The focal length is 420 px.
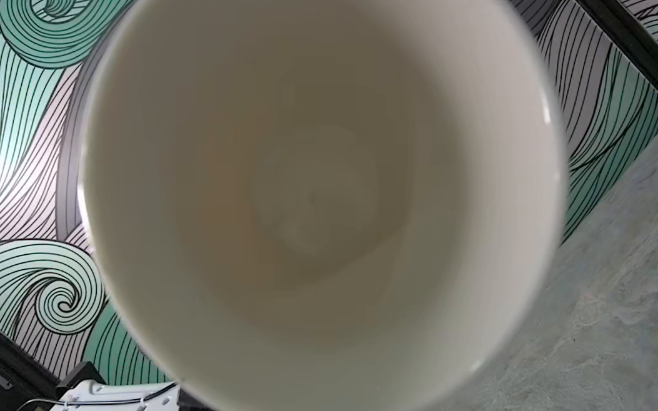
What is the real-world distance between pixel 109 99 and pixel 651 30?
32.81 inches

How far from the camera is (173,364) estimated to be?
2.79 inches

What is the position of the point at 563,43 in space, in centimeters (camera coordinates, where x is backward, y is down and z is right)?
(-68.2, -25.3, 39.1)

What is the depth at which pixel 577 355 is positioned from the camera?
1.713ft

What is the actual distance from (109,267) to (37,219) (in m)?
0.745

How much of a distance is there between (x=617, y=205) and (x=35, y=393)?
947mm

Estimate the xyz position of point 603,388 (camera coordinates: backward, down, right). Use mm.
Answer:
(-469, 184, 297)

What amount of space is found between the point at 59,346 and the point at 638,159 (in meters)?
0.973

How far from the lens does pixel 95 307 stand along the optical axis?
70.7 centimetres

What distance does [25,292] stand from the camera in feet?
2.284

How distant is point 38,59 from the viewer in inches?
25.48

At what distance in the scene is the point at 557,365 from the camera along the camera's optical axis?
53.9cm

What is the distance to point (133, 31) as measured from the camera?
6.5cm

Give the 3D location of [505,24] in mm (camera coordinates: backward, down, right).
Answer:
(-59, -24, 26)

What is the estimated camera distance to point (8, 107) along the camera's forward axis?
0.655 meters

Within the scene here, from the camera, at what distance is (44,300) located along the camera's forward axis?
0.700 metres

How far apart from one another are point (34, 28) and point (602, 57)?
91.6cm
